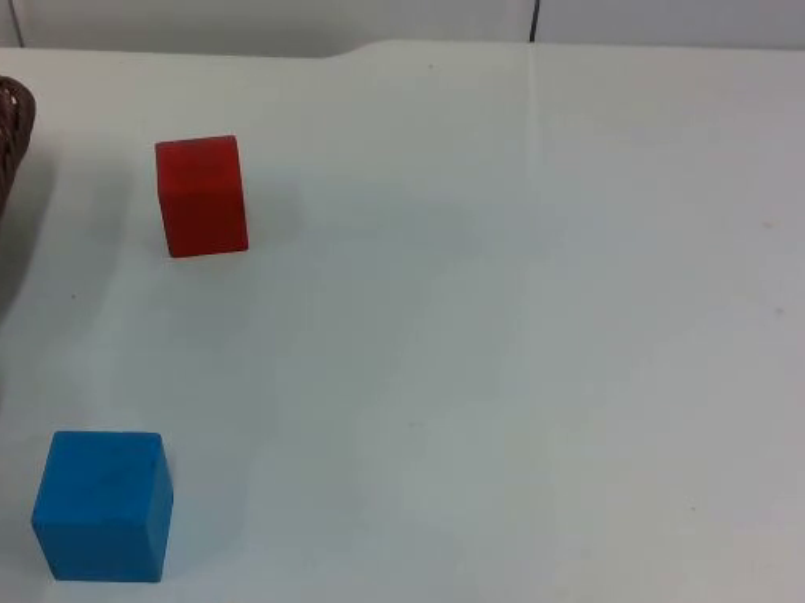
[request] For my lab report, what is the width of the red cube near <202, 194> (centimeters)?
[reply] 4.7 cm
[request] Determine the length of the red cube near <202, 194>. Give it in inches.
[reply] 2.7 in
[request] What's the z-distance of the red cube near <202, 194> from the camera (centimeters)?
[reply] 55.0 cm
